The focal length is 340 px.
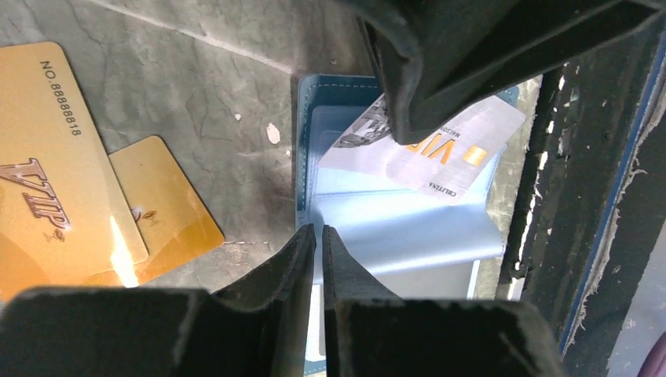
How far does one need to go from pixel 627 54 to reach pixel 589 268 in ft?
0.45

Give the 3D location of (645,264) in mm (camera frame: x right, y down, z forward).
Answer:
(228, 54, 244)

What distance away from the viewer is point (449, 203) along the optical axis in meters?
0.17

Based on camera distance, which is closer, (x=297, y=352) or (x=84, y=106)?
(x=297, y=352)

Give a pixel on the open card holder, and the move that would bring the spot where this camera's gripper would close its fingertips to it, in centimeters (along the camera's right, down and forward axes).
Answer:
[393, 232], offset (3.6, 0.3, 1.5)

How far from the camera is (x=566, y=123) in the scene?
7.11 inches

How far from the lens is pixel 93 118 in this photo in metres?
0.12

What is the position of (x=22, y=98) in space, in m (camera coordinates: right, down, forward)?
(-0.103, -0.031, 0.112)

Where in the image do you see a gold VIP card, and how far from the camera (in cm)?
(55, 181), 12.3 cm

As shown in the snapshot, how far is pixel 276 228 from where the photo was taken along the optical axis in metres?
0.16

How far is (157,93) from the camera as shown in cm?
12.3

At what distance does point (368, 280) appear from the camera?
0.09m

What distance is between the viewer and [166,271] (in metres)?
0.15

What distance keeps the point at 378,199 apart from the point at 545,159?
0.10 m

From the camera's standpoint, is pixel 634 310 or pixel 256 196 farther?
pixel 634 310

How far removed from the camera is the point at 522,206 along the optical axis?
196 millimetres

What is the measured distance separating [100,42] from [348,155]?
0.09 metres

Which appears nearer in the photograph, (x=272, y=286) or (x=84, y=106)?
(x=272, y=286)

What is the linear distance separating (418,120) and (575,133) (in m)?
0.13
